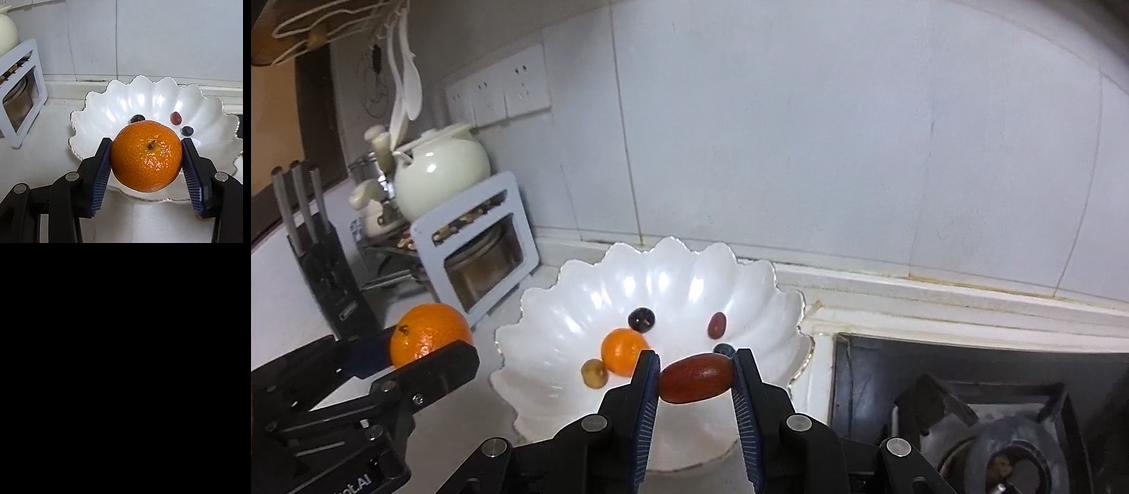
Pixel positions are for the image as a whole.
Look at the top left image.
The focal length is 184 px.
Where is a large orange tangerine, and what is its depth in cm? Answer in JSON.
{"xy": [146, 155], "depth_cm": 9.4}
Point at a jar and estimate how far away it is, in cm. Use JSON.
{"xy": [14, 95], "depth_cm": 29.4}
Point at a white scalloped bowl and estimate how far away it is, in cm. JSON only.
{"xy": [220, 125], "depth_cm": 32.6}
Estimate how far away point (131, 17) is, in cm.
35.3
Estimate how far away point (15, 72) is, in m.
0.286
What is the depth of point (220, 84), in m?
0.442
